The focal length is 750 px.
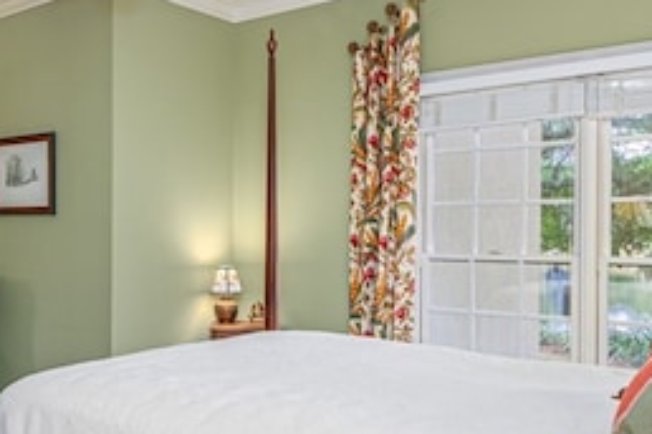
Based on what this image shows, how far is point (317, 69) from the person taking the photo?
4.77 m

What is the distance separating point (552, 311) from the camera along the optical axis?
4.24 m

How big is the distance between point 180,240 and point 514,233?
188 centimetres

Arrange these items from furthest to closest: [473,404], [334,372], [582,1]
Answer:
[582,1], [334,372], [473,404]

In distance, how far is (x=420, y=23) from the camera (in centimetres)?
446

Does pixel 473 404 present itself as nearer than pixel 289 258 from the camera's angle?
Yes

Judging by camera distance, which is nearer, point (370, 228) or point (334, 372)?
point (334, 372)

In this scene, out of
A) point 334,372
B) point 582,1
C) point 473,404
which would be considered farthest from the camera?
point 582,1

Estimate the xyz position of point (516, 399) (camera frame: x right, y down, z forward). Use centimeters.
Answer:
(49, 50, 221)

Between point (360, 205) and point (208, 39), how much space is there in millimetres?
1495

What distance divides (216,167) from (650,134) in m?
2.37

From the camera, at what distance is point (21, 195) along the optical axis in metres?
4.51

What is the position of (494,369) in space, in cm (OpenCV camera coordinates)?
(53, 52, 273)

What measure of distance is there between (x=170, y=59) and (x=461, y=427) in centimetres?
336

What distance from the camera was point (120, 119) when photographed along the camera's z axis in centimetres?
419

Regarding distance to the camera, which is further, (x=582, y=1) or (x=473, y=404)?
(x=582, y=1)

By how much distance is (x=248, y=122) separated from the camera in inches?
198

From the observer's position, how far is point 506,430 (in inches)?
72.1

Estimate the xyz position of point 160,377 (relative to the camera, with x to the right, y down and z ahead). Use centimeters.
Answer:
(-50, 48, 218)

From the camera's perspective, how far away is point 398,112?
4.43 m

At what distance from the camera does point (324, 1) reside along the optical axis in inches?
186

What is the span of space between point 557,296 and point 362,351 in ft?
5.45

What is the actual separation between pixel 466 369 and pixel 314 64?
260cm
